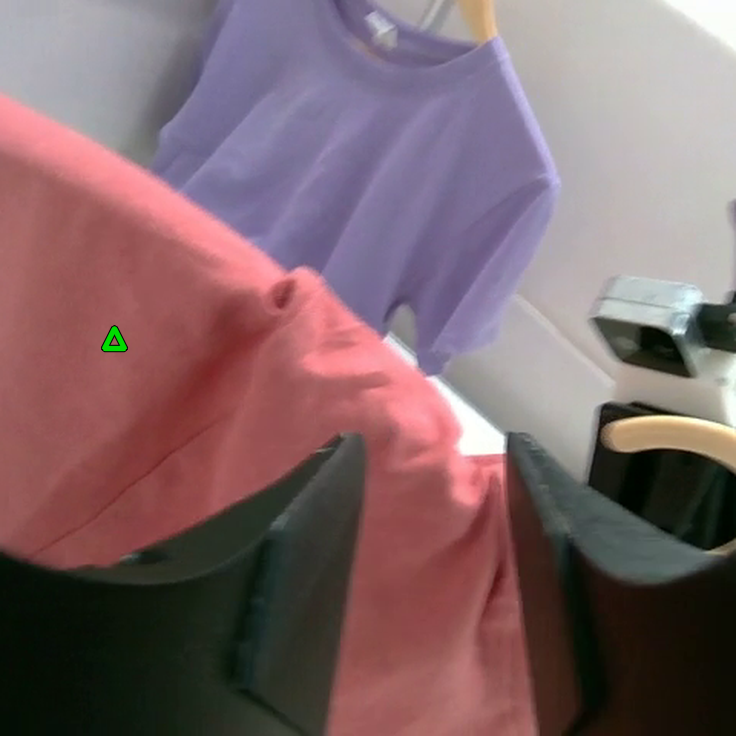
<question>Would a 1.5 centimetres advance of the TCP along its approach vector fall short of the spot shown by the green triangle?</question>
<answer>yes</answer>
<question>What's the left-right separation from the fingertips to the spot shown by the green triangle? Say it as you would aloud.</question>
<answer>left nine centimetres</answer>
